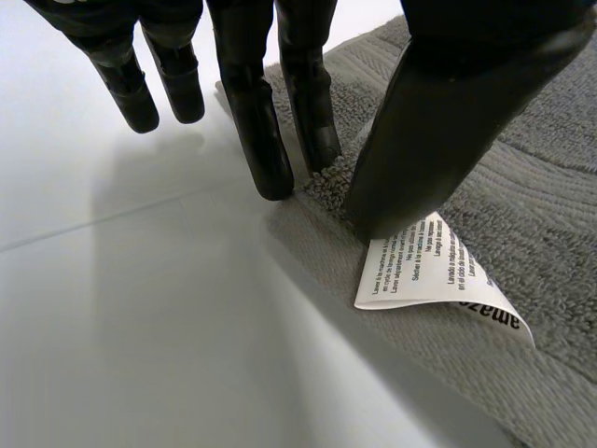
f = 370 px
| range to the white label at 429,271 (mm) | 118 |
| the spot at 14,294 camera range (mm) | 130 |
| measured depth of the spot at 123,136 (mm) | 187 |
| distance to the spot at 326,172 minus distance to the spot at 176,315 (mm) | 38 |
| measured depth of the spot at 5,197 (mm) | 164 |
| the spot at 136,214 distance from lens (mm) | 152 |
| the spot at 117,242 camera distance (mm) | 142 |
